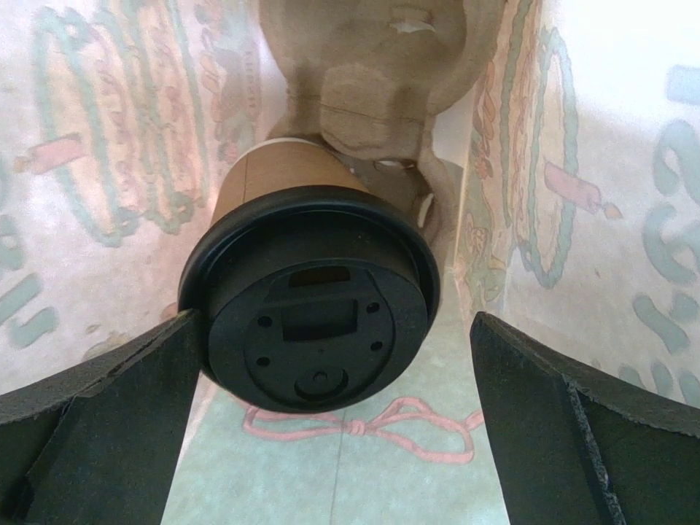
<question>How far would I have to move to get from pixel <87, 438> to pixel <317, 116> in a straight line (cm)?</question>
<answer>19.1 centimeters</answer>
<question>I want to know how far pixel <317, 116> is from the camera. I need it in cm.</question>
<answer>23.8 centimeters</answer>
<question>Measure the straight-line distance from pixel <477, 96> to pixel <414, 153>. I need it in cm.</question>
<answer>4.0 centimeters</answer>
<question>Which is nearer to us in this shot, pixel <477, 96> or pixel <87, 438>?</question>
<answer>pixel <87, 438></answer>
